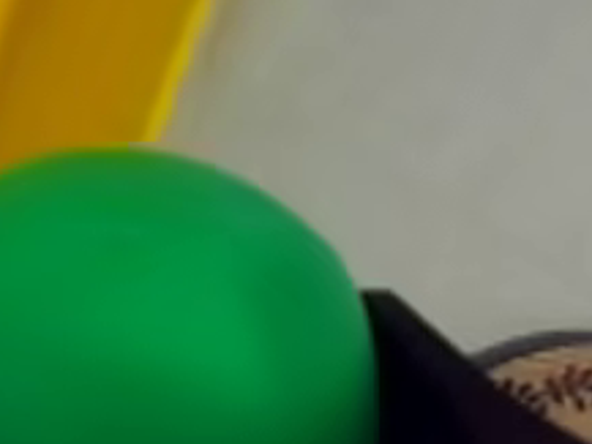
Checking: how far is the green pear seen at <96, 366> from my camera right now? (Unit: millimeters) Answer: 104 mm
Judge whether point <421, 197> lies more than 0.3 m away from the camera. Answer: yes
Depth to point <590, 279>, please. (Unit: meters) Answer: 0.497 m
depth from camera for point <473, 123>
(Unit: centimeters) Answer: 46.7 cm
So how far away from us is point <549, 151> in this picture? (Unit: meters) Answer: 0.483 m
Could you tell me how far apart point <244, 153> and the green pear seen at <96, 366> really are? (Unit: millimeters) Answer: 328 mm
